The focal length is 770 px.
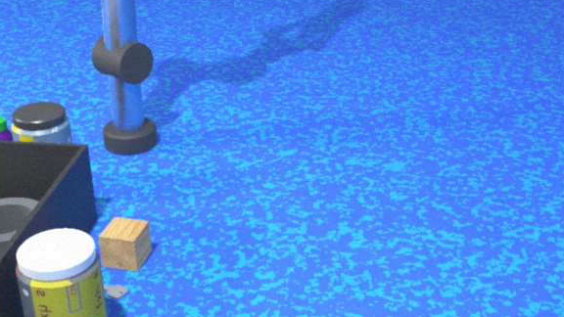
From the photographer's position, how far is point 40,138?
1.107 m

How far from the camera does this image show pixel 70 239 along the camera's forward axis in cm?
83.8

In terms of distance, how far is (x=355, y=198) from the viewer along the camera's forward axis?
1164mm

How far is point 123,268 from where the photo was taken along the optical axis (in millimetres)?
996

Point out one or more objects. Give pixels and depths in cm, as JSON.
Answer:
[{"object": "cube", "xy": [125, 244], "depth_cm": 97.7}, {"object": "key", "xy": [116, 292], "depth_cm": 95.1}, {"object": "jar", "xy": [62, 294], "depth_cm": 79.9}]

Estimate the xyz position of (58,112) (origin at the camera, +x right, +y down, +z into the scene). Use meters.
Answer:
(-0.328, -0.068, 1.129)

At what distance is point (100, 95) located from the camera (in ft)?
5.006

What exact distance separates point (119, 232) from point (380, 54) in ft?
3.031

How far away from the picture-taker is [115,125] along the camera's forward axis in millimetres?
1295

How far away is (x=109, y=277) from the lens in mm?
984

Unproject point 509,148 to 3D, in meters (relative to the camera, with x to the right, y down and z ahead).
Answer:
(0.386, -0.017, 1.314)

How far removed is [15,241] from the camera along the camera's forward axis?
841 mm
